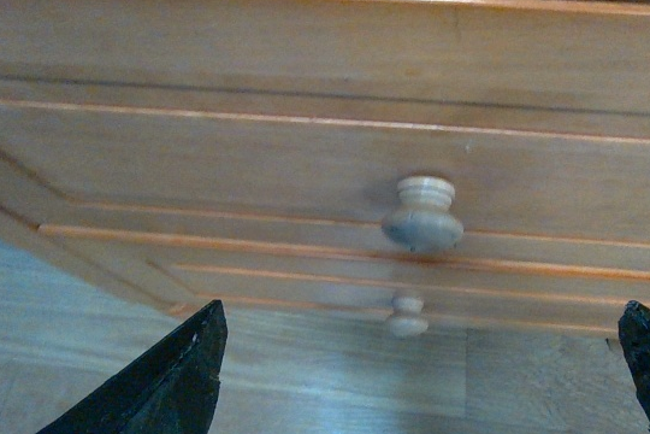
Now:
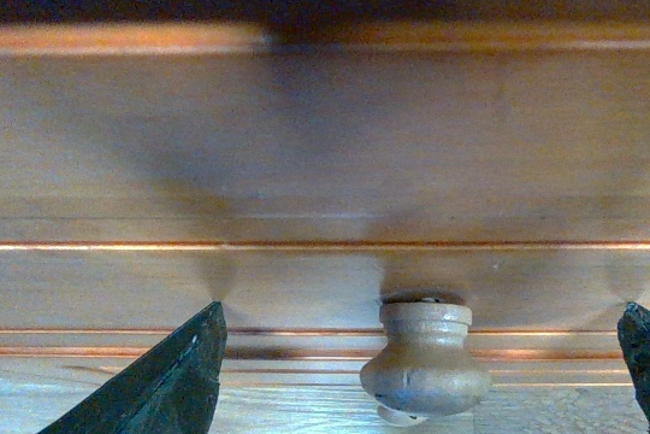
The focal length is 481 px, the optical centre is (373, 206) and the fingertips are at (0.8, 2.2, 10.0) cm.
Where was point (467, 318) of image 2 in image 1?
[451, 191]
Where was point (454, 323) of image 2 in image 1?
[441, 193]
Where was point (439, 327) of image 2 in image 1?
[431, 194]
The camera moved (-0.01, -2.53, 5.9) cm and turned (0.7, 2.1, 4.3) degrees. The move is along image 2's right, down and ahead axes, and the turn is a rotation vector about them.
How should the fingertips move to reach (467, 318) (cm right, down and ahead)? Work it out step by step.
Same point in image 1: (451, 191)
Lens distortion: small
Without the rotation = (451, 191) rotated by (-0.7, -2.1, -4.3) degrees = (432, 192)
Parallax in y = 192 − 318 = -126 px
Pixels from centre = 192 − 206 = -14 px
Depth = (focal length × move down − pixels from centre × move ahead) ÷ parallax = (481 × (-2.53) − (-14) × 5.9) ÷ (-126) = (-1216.93 − (-82.6)) ÷ (-126) = -1134.33 ÷ (-126) = 9.0 cm
Right of the camera = (x − centre x) × depth ÷ focal length = (467 − 373) × 9.0 ÷ 481 = 1.8 cm
Down from the camera = (y − centre y) × depth ÷ focal length = (318 − 206) × 9.0 ÷ 481 = 2.1 cm
From the fingertips = (right, down, depth) − fingertips = (1.8, 2.1, 9.0) − (0.8, 2.2, 10.0) = (1.0, -0.1, -1.0) cm
Between the fingers? yes
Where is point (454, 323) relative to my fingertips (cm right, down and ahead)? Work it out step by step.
Same point in image 1: (441, 193)
Lens distortion: small
Without the rotation = (441, 193) rotated by (-0.7, -2.1, -4.3) degrees = (422, 195)
Parallax in y = 195 − 323 = -128 px
Pixels from centre = 195 − 206 = -11 px
Depth = (focal length × move down − pixels from centre × move ahead) ÷ parallax = (481 × (-2.53) − (-11) × 5.9) ÷ (-128) = (-1216.93 − (-64.9)) ÷ (-128) = -1152.03 ÷ (-128) = 9.0 cm
Right of the camera = (x − centre x) × depth ÷ focal length = (454 − 373) × 9.0 ÷ 481 = 1.5 cm
Down from the camera = (y − centre y) × depth ÷ focal length = (323 − 206) × 9.0 ÷ 481 = 2.2 cm
From the fingertips = (right, down, depth) − fingertips = (1.5, 2.2, 9.0) − (0.8, 2.2, 10.0) = (0.7, 0.0, -1.0) cm
Between the fingers? yes
